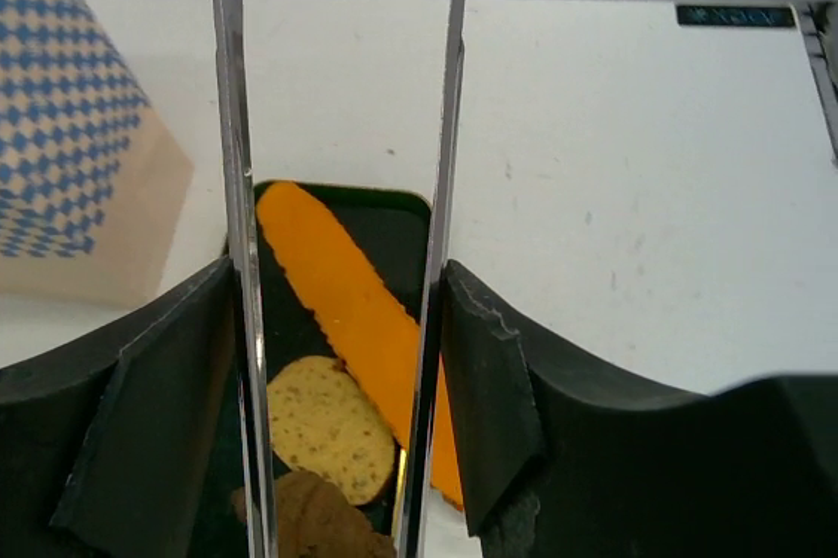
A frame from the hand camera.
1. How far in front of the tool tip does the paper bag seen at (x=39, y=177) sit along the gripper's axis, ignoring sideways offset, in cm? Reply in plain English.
In the pointing direction, the distance still to close between the jaws and the paper bag seen at (x=39, y=177) is 17.2 cm.
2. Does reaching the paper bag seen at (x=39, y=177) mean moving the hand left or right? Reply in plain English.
For alignment with the paper bag seen at (x=39, y=177), the direction of travel is left.
